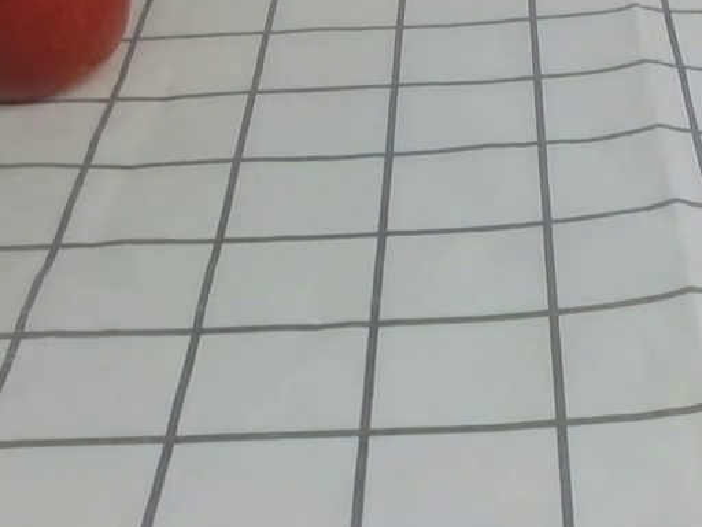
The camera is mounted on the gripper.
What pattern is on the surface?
a grid of grey lines
Identify whichever of the gridded desk at pixel x=510, y=265 and the spot at x=50, y=151 lies farther from the camera. Answer in JSON.
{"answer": "spot at x=50, y=151"}
In this photo, does the spot at x=132, y=111 lie less than 70 cm from the point the shot was taken from? Answer in JSON.
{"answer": true}
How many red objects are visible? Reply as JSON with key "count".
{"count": 1}
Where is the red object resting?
on the white surface
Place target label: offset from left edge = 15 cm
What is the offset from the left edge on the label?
15 cm
